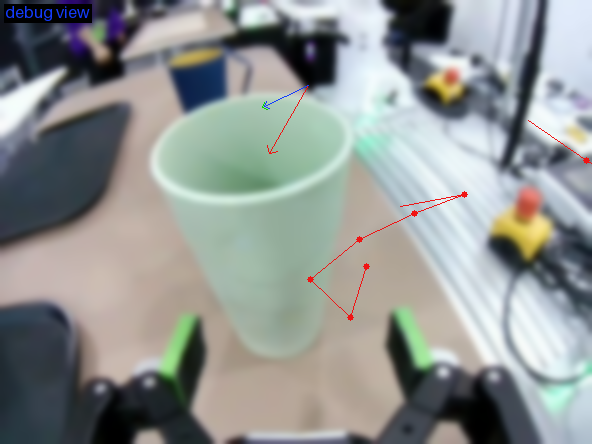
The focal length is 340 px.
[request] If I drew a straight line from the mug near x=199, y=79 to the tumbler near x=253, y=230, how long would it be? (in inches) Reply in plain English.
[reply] As the crow flies, the mug near x=199, y=79 to the tumbler near x=253, y=230 is 12.9 inches.
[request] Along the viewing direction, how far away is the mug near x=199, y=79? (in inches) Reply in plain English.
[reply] In camera coordinates, the mug near x=199, y=79 has a depth of 14.7 inches.
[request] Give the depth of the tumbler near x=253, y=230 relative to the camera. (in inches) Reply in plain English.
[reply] Along the camera's viewing axis, the tumbler near x=253, y=230 is 4.8 inches out.
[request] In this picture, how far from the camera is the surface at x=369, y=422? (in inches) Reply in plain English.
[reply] The picture puts the surface at x=369, y=422 at a depth of 7.6 inches.
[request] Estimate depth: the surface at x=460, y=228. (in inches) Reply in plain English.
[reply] The surface at x=460, y=228 lies at roughly 19.5 inches from the camera.
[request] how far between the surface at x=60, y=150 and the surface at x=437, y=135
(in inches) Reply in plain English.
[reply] The direct distance between the surface at x=60, y=150 and the surface at x=437, y=135 works out to 30.3 inches.
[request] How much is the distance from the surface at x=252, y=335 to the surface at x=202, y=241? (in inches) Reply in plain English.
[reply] Taking depth into account, the surface at x=252, y=335 and the surface at x=202, y=241 are 3.7 inches apart.
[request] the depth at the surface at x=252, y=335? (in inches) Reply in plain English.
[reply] In this image, the depth of the surface at x=252, y=335 is roughly 8.0 inches.
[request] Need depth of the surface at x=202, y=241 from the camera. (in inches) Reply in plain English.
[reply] The surface at x=202, y=241 sits 5.2 inches from the camera.
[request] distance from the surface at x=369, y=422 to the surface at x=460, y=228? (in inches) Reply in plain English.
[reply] Going straight from the surface at x=369, y=422 to the surface at x=460, y=228 covers 15.5 inches.
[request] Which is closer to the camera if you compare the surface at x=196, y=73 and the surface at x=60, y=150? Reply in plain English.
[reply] For the surface at x=196, y=73 versus the surface at x=60, y=150, closer to the camera is the surface at x=196, y=73.
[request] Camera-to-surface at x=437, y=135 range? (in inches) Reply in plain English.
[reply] The surface at x=437, y=135 lies at roughly 27.5 inches from the camera.
